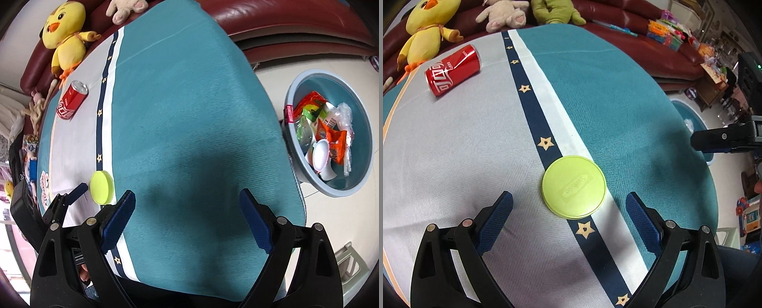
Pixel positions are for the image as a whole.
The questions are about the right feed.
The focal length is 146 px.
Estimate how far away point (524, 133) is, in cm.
14.5
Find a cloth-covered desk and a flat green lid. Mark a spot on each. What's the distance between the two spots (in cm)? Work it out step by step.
Cloth-covered desk: at (482, 147), depth ≈ 13.1 cm
Flat green lid: at (574, 186), depth ≈ 11.6 cm
Difference across the image ≈ 9.8 cm
Depth difference = 13.1 - 11.6 = 1.5 cm
Straight-line distance = √(difference across the image² + depth difference²) = √(9.8² + 1.5²) = 9.9 cm
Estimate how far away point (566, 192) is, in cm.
11.3
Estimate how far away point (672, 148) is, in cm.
16.4
